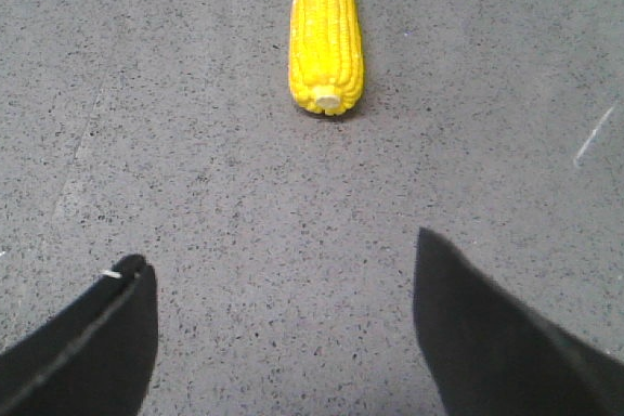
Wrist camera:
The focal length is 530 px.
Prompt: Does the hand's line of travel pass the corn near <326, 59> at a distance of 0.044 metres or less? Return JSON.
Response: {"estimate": true}

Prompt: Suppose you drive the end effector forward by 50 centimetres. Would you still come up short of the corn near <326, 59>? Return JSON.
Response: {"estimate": false}

